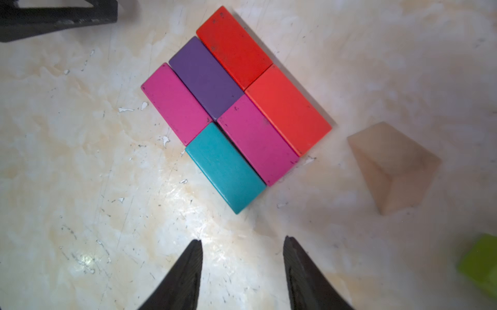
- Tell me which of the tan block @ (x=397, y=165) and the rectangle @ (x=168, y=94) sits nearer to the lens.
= tan block
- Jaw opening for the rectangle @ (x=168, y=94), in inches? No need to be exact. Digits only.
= 1
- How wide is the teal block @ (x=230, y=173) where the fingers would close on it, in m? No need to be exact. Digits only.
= 0.03
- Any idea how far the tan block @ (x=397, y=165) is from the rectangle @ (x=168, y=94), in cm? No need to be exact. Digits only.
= 16
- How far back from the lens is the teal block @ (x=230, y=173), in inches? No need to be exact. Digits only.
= 5
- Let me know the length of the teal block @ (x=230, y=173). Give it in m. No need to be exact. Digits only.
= 0.06
